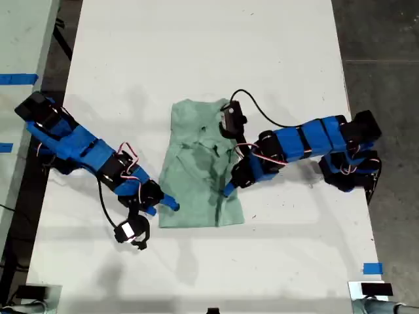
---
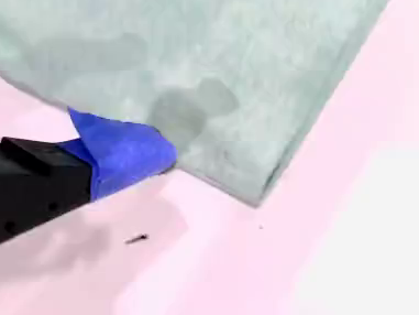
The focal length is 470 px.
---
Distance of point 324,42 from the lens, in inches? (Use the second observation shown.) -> 5.7
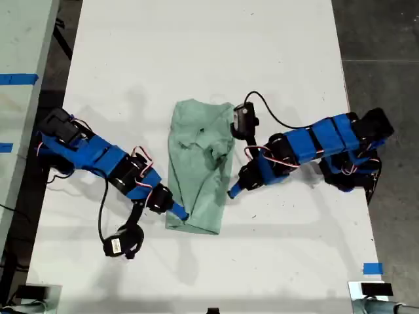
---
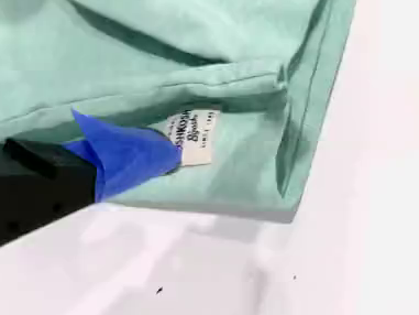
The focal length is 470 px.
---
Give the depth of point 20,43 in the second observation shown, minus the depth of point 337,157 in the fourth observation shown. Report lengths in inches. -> 1.1
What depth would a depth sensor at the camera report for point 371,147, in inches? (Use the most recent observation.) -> 5.3
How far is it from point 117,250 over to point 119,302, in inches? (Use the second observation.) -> 0.7
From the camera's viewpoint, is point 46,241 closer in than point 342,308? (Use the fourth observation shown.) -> no
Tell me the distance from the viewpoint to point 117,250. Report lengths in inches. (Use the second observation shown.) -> 5.8
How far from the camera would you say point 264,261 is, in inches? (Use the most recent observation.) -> 5.6
